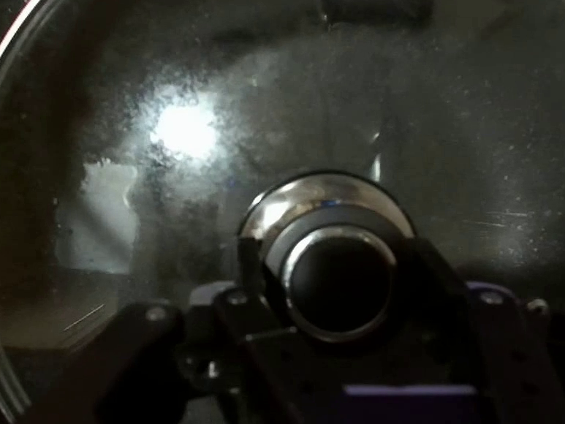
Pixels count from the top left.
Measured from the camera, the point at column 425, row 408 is 9.5 centimeters away.
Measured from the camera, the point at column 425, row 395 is 9.9 centimeters away.
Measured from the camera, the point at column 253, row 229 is 16.9 centimeters away.
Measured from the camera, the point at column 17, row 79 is 20.1 centimeters away.
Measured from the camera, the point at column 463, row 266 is 26.5 centimeters away.
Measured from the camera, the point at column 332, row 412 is 8.1 centimeters away.
